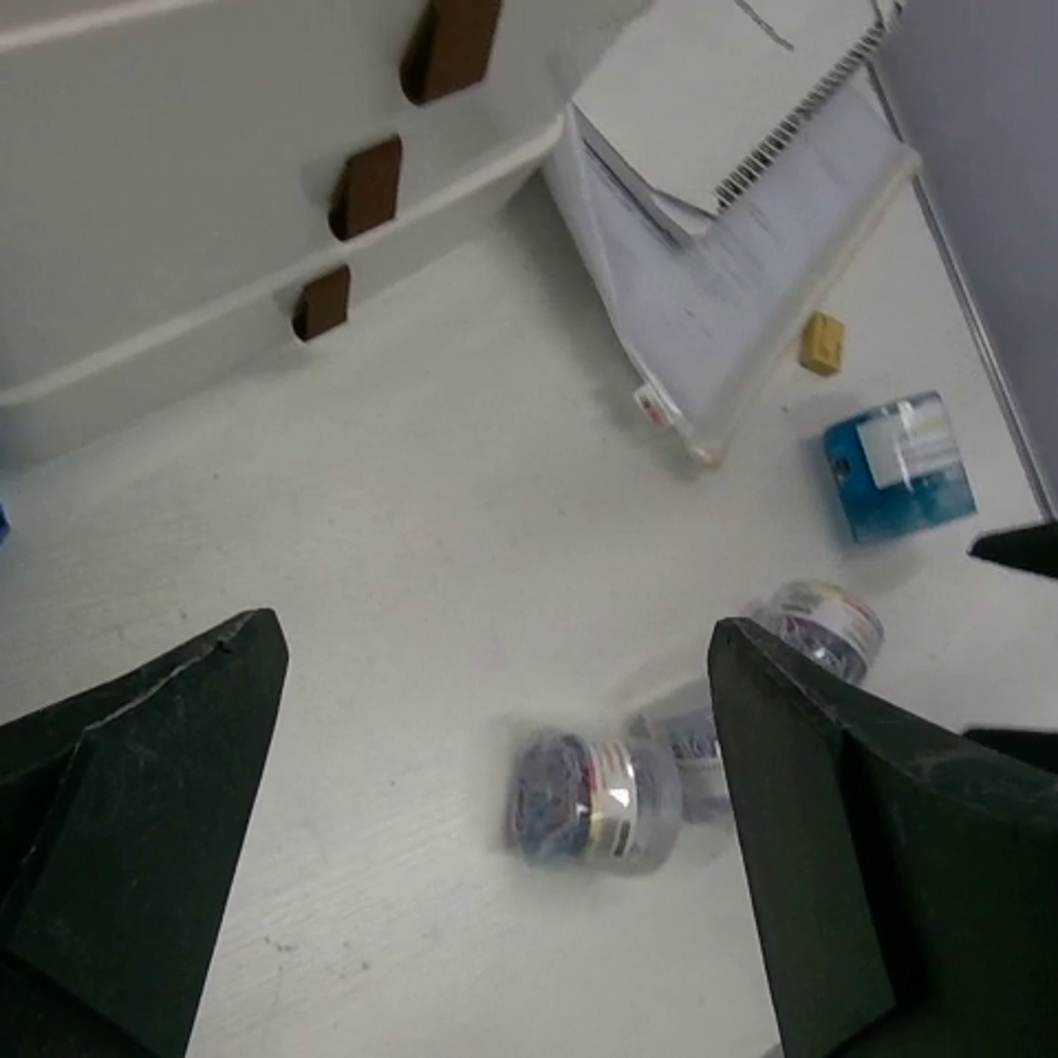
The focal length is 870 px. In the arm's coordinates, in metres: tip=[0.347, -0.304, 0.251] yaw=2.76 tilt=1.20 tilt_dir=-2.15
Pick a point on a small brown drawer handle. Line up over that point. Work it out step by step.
Small brown drawer handle: pixel (448, 49)
Going straight down, the gripper lands at: (251, 714)
Offset right in the picture: about -0.002 m
Offset up in the picture: about 0.147 m
Picture right, in the arm's axes = (cos(yaw), sin(yaw)) = (cos(2.76), sin(2.76)) = (-0.928, 0.372)
Picture up, in the arm's axes = (-sin(yaw), cos(yaw)) = (-0.372, -0.928)
Move = offset right * picture right + offset up * picture up = -0.002 * (-0.928, 0.372) + 0.147 * (-0.372, -0.928) = (-0.053, -0.137) m
Goal = tip + move = (0.347, -0.304) + (-0.053, -0.137) = (0.294, -0.441) m
Length of the move = sqrt((-0.053)^2 + (-0.137)^2) = 0.147 m
Lined up to begin with (within 0.02 m)? 0.147 >= 0.02, so no
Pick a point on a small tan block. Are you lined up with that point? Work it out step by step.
Small tan block: pixel (821, 347)
Going straight down, the gripper lands at: (251, 714)
Offset right in the picture: about 0.304 m
Offset up in the picture: about 0.222 m
Picture right, in the arm's axes = (cos(yaw), sin(yaw)) = (cos(2.76), sin(2.76)) = (-0.928, 0.372)
Picture up, in the arm's axes = (-sin(yaw), cos(yaw)) = (-0.372, -0.928)
Move = offset right * picture right + offset up * picture up = 0.304 * (-0.928, 0.372) + 0.222 * (-0.372, -0.928) = (-0.365, -0.093) m
Goal = tip + move = (0.347, -0.304) + (-0.365, -0.093) = (-0.018, -0.397) m
Length of the move = sqrt((-0.365)^2 + (-0.093)^2) = 0.377 m
Lined up (within 0.02 m)? 0.377 >= 0.02, so no
